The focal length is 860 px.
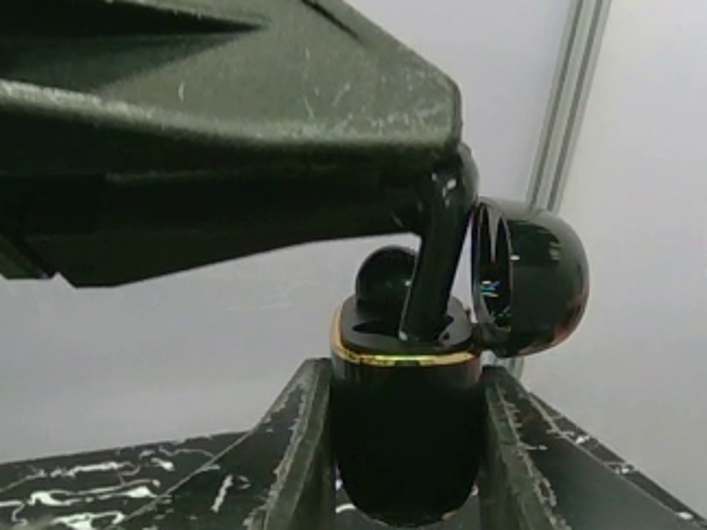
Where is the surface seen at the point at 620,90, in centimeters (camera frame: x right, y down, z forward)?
(28.9, -18.9, 90.4)

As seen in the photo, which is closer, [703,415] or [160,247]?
[160,247]

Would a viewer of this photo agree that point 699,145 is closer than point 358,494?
No

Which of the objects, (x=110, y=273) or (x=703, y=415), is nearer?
(x=110, y=273)

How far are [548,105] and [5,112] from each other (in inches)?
35.43

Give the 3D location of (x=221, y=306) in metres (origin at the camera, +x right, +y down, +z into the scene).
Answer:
(-0.129, 0.041, 0.857)

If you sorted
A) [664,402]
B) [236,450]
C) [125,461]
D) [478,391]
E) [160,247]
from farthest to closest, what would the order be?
[664,402]
[125,461]
[160,247]
[478,391]
[236,450]

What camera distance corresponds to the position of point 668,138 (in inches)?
33.49

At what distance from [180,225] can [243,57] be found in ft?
0.107

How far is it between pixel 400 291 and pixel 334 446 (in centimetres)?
2.5

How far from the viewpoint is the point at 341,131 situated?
12.1cm

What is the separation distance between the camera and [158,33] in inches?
5.21

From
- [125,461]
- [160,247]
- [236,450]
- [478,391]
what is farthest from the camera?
[125,461]

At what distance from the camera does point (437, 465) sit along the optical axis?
126mm

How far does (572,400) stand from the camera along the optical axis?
3.263 ft

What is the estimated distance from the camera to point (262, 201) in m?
0.143

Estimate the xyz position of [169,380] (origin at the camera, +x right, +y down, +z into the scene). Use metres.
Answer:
(-0.180, 0.114, 0.857)

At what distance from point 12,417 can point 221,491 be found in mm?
772

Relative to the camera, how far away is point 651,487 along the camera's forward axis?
878 mm

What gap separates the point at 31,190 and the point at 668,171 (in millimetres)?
801

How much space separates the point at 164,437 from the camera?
0.873 m

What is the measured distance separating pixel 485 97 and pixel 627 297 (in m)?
0.267

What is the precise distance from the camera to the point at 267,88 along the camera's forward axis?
0.126 metres
